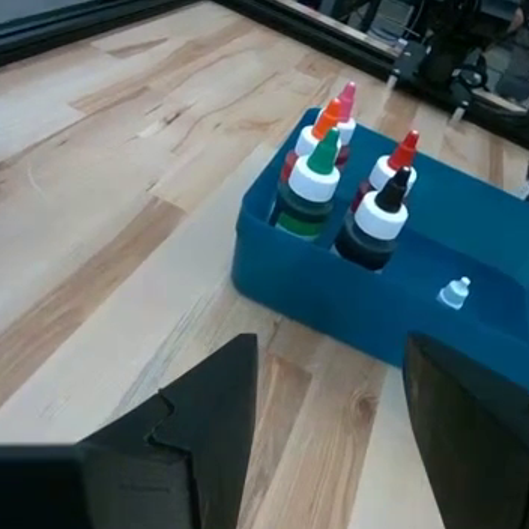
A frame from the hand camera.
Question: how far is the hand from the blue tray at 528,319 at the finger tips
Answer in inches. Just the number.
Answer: 14.1

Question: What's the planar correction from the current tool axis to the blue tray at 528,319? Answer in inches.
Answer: 7.5 right; 4.8 down

